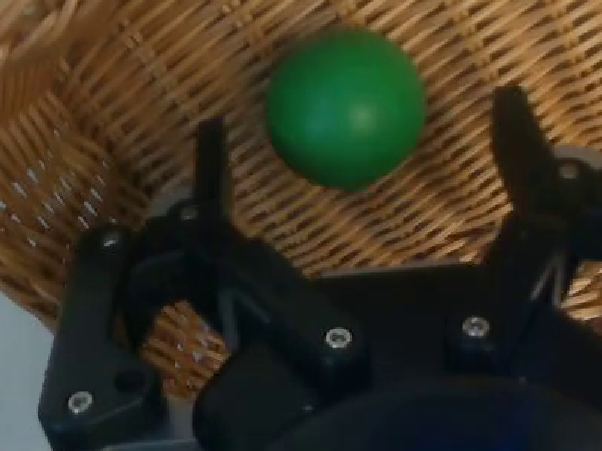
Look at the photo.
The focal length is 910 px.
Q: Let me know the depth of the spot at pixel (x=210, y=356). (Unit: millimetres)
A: 296 mm
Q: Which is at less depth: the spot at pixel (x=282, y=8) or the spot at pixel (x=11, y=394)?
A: the spot at pixel (x=282, y=8)
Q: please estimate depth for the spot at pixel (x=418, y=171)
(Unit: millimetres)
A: 292 mm
